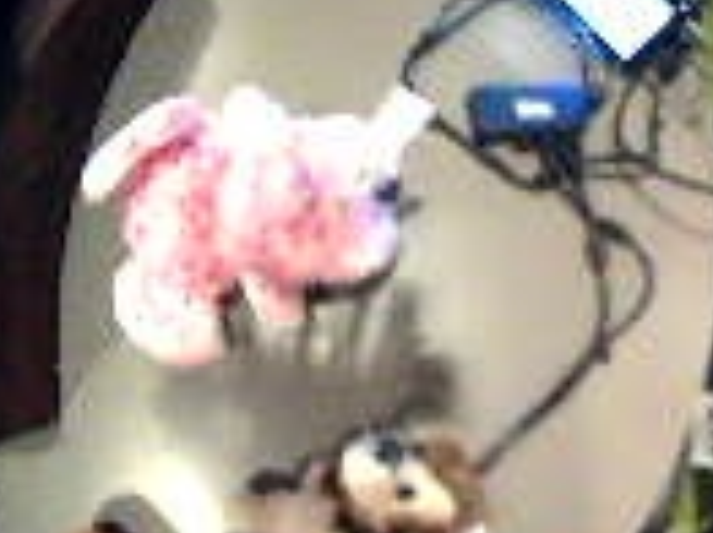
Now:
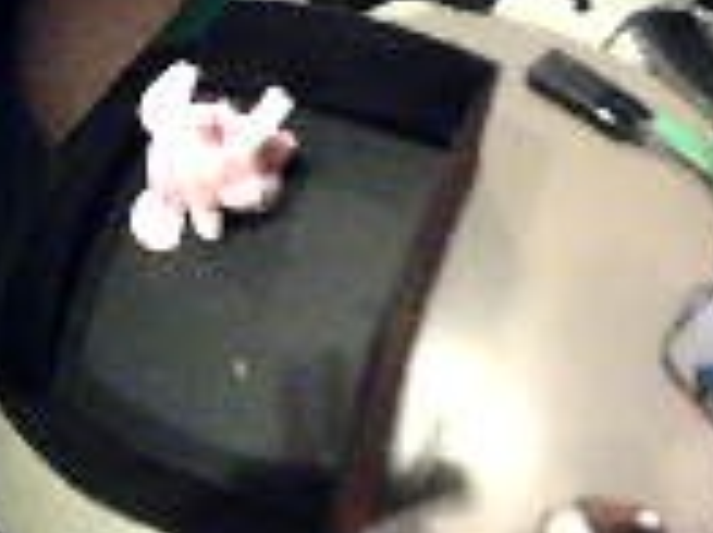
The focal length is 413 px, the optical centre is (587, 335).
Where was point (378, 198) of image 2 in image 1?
out of view
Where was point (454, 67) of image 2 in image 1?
out of view
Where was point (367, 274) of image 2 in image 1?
out of view
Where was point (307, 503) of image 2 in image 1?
out of view
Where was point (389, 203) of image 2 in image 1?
out of view
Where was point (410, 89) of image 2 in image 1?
out of view
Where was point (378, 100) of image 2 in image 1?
out of view
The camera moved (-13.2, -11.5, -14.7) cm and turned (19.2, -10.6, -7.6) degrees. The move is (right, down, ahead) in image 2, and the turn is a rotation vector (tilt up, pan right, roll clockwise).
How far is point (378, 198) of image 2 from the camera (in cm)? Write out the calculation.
Same point in image 1: out of view, so can't triangulate
Estimated depth ≈ 33.6 cm
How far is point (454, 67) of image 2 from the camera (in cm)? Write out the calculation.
Same point in image 1: out of view, so can't triangulate
Estimated depth ≈ 29.0 cm
